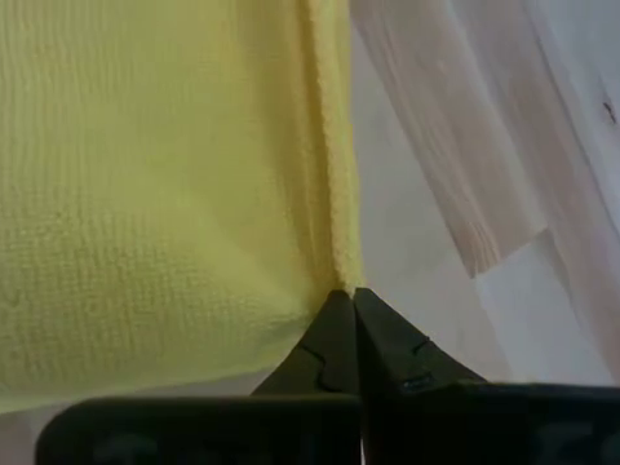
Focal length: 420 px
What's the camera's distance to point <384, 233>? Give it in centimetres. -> 13.4 cm from the camera.
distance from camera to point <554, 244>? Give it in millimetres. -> It's 156 mm away.
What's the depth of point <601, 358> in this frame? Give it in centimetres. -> 16.0 cm or so.
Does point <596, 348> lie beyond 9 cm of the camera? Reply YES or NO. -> YES
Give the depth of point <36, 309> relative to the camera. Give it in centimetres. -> That's 9.7 cm.
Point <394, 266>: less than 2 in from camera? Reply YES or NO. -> NO
